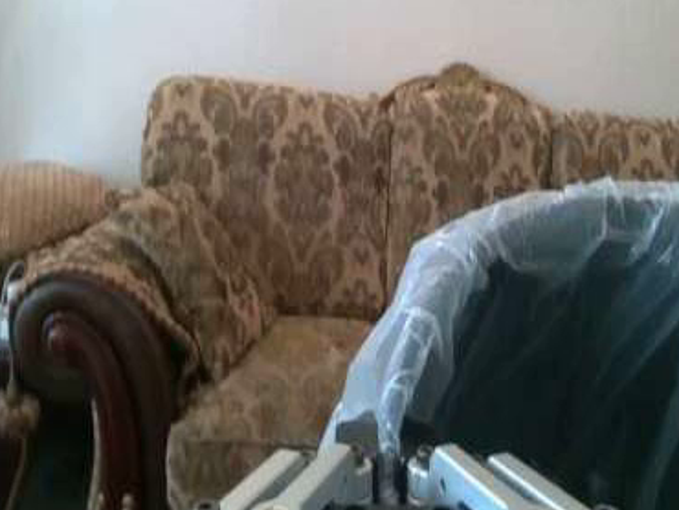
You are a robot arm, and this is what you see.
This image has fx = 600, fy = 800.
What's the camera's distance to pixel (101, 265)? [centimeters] 129.4 centimeters
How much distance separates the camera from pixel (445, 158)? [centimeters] 192.4 centimeters
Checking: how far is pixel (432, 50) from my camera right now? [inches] 85.5 inches
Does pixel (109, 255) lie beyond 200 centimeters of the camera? no
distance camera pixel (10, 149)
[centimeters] 208.2 centimeters
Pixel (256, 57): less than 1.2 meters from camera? no
